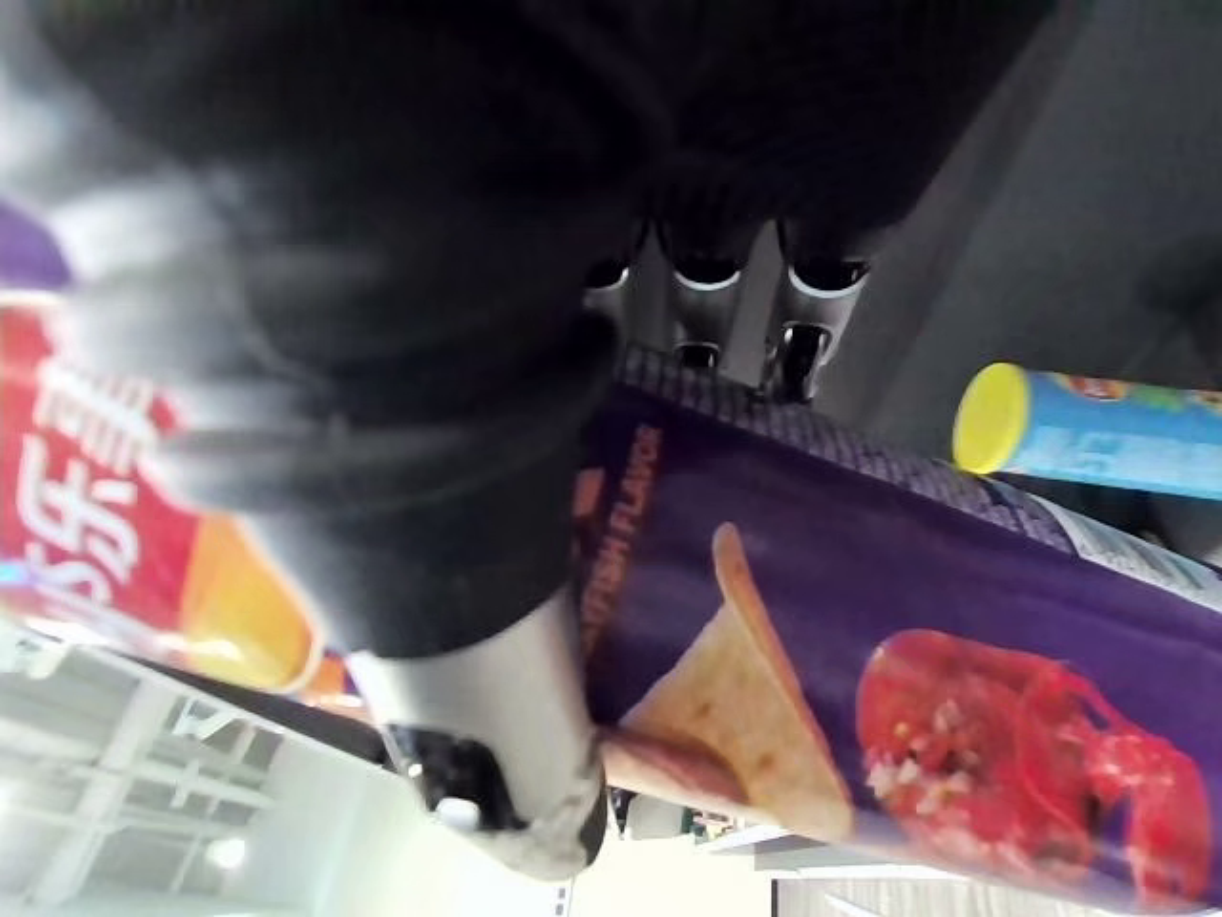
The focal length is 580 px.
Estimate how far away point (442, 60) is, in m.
0.040
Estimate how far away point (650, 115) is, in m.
0.053
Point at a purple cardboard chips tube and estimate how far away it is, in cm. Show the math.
Pixel: (860, 644)
Edges: (856, 845), (957, 472)
Apparent size = sqrt((957 - 856)^2 + (845 - 472)^2) = 386 px
Actual size ≈ 7.0 cm
Distance from the camera = focal length * actual size / apparent size = 580 * 7.0 / 386 = 10.5 cm
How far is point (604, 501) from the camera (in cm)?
9.2
